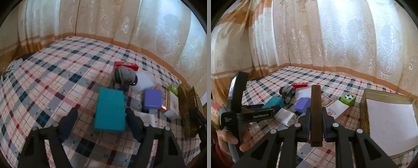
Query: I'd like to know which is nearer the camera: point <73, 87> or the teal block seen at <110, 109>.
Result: the teal block seen at <110, 109>
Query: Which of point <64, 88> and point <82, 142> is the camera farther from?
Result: point <64, 88>
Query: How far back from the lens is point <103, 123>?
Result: 8.8 cm
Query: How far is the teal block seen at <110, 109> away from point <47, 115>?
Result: 10.3 cm
